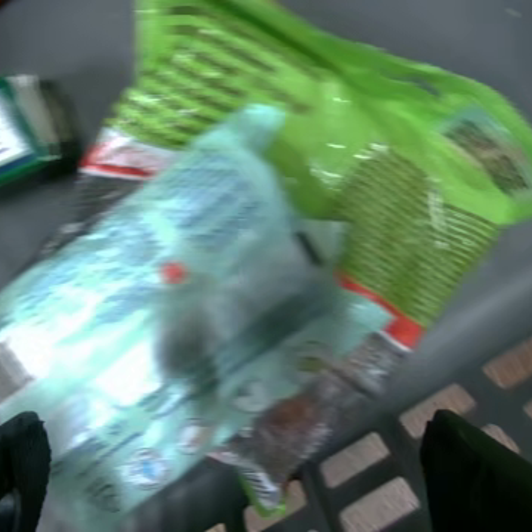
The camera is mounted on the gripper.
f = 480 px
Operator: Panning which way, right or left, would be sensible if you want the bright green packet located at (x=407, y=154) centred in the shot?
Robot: right
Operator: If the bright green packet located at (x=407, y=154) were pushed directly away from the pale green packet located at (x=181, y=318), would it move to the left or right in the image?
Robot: right
